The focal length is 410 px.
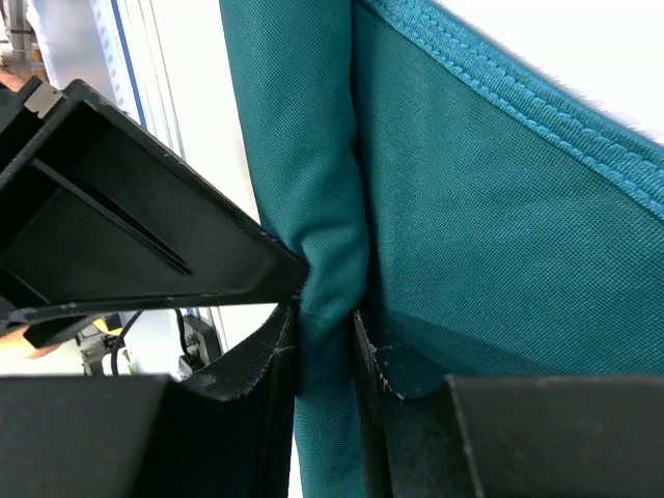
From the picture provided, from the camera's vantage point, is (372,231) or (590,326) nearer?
(590,326)

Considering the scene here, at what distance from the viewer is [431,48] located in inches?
3.79

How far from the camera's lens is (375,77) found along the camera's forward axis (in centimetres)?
11.4

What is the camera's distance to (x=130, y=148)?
0.11 m

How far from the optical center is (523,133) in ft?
0.28

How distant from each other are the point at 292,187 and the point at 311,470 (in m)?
0.10

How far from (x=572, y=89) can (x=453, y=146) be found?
0.094ft

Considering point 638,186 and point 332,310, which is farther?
point 332,310

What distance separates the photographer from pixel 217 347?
30.1 centimetres

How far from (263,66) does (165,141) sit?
198 millimetres

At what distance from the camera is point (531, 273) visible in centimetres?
9.2

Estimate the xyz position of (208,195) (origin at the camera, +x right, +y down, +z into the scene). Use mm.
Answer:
(-35, -15, 115)

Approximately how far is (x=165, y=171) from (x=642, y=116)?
0.11m

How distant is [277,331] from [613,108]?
8.7 centimetres

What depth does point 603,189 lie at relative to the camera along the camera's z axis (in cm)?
7.6

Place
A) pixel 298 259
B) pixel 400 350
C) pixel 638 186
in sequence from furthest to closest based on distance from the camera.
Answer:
pixel 298 259 → pixel 400 350 → pixel 638 186

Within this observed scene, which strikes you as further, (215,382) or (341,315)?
(341,315)

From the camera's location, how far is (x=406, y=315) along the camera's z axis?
5.10 inches

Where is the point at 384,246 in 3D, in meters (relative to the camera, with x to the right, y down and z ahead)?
(0.017, -0.001, 0.129)

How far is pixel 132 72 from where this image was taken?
0.29 m

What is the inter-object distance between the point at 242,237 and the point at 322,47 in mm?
56

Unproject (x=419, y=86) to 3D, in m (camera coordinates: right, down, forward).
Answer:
(0.023, -0.042, 0.104)

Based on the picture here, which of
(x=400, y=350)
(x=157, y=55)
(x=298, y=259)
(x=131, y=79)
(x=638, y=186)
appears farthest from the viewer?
(x=131, y=79)
